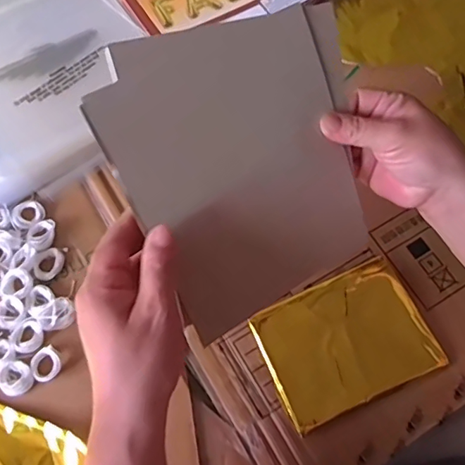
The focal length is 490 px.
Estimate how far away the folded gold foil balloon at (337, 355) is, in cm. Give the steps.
Edge pixels: (272, 378), (417, 307)
True size ~ 14.2 cm
Size in pixels = sqrt((417 - 272)**2 + (378 - 307)**2) = 161 px
Depth = focal length * true size / size in pixels = 490 * 14.2 / 161 = 43.2 cm
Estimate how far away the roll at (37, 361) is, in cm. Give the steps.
Edge pixels: (32, 374), (59, 355)
True size ~ 2.8 cm
Size in pixels = sqrt((59 - 32)**2 + (374 - 355)**2) = 33 px
Depth = focal length * true size / size in pixels = 490 * 2.8 / 33 = 41.6 cm
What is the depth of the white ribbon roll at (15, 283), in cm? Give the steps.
Edge pixels: (0, 284), (33, 284)
True size ~ 3.0 cm
Size in pixels = 33 - 0 = 33 px
Depth = focal length * true size / size in pixels = 490 * 3.0 / 33 = 44.5 cm
